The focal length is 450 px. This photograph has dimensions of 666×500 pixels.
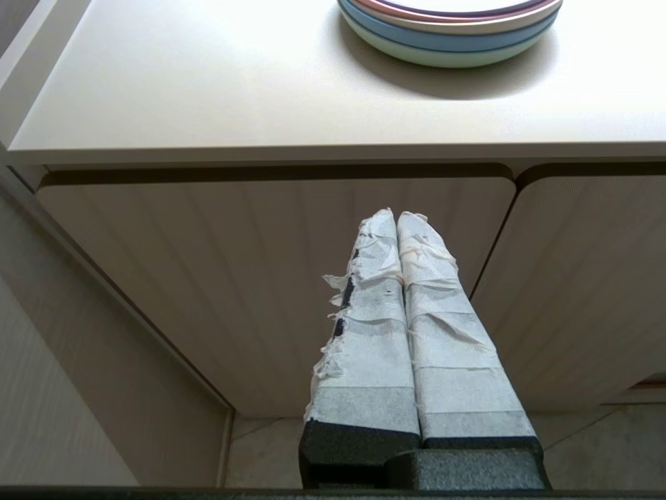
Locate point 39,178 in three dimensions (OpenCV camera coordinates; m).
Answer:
(-0.252, -0.062, 0.401)

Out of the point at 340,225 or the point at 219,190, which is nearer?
the point at 219,190

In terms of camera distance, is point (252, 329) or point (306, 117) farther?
point (252, 329)

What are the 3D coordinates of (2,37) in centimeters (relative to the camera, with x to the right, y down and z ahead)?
(-31.3, -20.2, 44.6)

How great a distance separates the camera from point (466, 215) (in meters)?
0.41

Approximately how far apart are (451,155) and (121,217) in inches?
11.87

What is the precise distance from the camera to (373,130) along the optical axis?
354 millimetres

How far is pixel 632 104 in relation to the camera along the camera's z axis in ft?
1.18

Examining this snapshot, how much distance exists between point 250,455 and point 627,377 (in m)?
0.84

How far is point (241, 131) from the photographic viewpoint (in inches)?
14.19

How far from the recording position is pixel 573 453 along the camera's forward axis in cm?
104.3

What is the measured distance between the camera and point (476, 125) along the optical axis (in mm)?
353

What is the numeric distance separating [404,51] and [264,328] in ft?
1.37

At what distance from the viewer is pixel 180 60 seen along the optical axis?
16.05 inches

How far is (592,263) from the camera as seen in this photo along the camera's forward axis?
481mm

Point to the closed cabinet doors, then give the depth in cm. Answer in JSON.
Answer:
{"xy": [275, 278], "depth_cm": 52.0}

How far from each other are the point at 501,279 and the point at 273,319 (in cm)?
29.9
